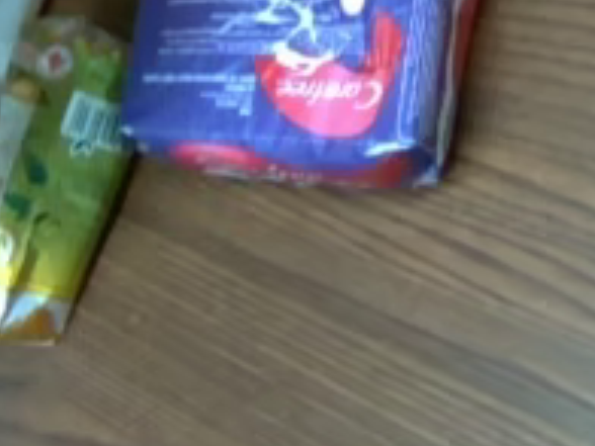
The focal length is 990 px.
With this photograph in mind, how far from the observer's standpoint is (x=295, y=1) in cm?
34.4

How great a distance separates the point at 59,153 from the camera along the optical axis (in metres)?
0.422

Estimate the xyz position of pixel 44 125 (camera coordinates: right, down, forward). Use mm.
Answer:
(-101, -40, 419)

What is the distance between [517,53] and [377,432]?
150 millimetres

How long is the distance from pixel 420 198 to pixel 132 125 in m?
0.110

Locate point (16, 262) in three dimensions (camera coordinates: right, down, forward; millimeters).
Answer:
(-111, 16, 420)

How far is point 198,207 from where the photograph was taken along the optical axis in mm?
423

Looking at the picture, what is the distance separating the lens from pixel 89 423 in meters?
0.433

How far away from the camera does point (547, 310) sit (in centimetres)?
33.8

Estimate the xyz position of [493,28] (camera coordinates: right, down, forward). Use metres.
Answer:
(0.075, -0.074, 0.366)

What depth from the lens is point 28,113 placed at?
416 mm

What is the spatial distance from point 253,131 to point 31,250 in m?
0.126

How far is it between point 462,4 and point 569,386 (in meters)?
0.140

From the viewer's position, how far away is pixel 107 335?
0.436 metres

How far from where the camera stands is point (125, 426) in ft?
1.389

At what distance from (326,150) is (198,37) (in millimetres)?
68

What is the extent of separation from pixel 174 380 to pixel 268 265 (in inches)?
2.46

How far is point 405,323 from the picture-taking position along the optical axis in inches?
14.38
